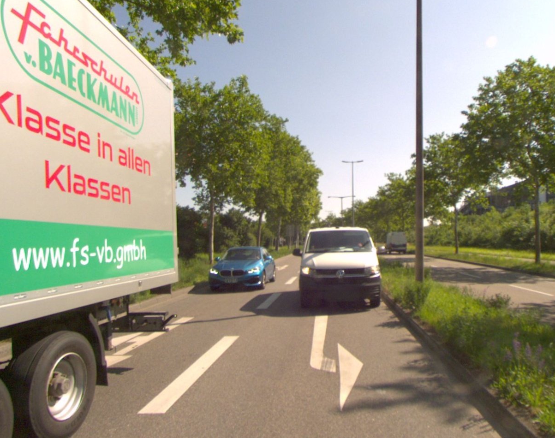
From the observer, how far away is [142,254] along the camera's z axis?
4.81 meters

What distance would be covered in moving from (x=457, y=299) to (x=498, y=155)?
1495 cm

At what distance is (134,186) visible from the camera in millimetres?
4674

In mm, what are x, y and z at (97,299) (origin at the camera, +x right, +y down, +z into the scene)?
(-1521, 698, 3718)

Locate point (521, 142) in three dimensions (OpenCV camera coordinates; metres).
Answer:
(12.20, -3.78, 20.15)

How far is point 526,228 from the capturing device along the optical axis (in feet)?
148

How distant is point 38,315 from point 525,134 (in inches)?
982

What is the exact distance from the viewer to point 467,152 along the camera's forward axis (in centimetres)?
2236

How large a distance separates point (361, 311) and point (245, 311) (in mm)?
2800

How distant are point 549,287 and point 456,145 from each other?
12.4m

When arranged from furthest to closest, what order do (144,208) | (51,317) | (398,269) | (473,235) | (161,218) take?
(473,235), (398,269), (161,218), (144,208), (51,317)

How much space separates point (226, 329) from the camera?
832 cm

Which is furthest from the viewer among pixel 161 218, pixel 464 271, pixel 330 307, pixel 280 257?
pixel 280 257

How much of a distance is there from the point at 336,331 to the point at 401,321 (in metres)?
1.36

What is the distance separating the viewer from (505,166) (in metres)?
25.3

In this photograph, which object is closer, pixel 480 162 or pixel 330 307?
pixel 330 307

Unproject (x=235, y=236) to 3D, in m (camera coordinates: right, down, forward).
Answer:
(-5.62, 2.60, 59.99)

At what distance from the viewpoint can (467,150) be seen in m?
22.4

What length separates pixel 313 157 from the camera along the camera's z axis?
170ft

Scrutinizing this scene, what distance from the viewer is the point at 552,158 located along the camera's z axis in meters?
18.3

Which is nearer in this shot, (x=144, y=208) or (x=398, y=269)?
(x=144, y=208)

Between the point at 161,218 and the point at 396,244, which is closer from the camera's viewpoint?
the point at 161,218

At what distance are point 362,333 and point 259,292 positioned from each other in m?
6.89
